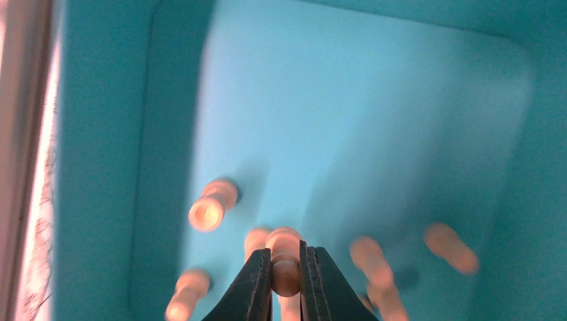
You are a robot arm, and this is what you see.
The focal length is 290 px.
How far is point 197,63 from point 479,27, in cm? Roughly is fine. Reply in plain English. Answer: Somewhere around 13 cm.
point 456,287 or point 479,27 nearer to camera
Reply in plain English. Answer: It looks like point 479,27 is nearer.
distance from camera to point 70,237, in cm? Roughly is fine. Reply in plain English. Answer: I'd estimate 10 cm.
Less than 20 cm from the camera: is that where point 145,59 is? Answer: yes
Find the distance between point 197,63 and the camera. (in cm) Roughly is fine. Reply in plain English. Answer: Roughly 14 cm from the viewpoint.
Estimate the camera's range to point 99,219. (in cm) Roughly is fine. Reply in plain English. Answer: It's roughly 12 cm from the lens.
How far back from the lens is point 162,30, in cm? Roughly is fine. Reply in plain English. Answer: Close to 13 cm.
